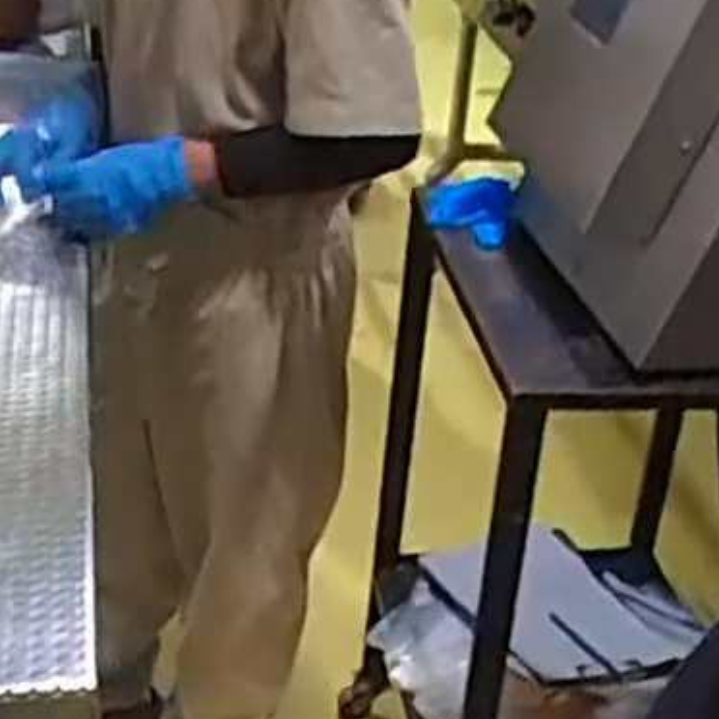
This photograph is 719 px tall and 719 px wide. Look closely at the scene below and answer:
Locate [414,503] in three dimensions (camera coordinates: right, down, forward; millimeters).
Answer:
(75, 196, 1860)

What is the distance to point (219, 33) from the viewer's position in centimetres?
131.9

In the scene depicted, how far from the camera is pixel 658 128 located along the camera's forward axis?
1157 mm

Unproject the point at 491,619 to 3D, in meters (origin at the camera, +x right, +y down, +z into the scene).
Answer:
(0.135, 0.265, 1.387)

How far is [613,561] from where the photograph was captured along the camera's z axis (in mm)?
1843

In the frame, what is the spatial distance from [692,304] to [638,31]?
312 millimetres

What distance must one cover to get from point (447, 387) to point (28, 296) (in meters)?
0.659

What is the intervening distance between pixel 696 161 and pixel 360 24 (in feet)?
1.100

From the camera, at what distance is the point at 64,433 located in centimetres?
104.6

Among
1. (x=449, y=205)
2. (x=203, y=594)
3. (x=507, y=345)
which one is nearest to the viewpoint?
(x=507, y=345)

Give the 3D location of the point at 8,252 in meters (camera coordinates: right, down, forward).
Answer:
(-0.330, -0.101, 1.300)

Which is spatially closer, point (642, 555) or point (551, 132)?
point (551, 132)

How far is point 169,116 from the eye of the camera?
1.402 meters

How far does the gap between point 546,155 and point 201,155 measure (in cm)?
35.8

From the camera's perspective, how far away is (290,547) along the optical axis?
1.786 metres

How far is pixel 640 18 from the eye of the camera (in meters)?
1.319

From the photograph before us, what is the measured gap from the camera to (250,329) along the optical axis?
4.870 ft

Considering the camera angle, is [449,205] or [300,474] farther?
[300,474]

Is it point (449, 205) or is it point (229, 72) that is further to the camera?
point (449, 205)

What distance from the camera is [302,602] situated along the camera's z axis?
1.843 metres

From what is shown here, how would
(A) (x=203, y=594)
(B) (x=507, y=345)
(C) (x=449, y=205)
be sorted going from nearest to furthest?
(B) (x=507, y=345), (C) (x=449, y=205), (A) (x=203, y=594)

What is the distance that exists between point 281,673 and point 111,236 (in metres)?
0.729

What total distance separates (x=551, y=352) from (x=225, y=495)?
1.734 feet
